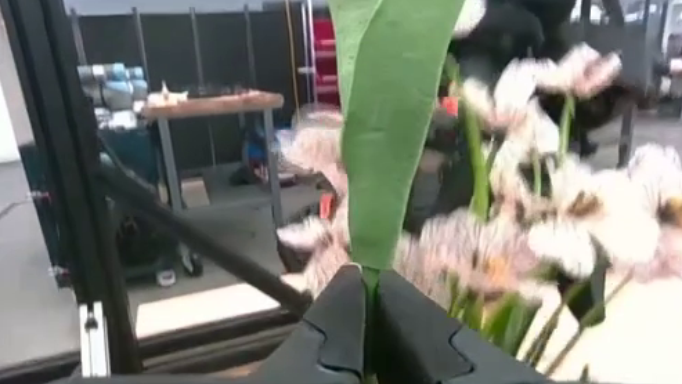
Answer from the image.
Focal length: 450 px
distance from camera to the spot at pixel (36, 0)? 32.3cm
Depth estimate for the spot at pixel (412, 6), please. 9.6cm
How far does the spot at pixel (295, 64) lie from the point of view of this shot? 426.6cm
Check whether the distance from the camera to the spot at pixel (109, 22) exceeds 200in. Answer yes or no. No
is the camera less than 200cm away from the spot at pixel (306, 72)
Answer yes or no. No
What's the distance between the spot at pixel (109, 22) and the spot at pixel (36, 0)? 399.3cm
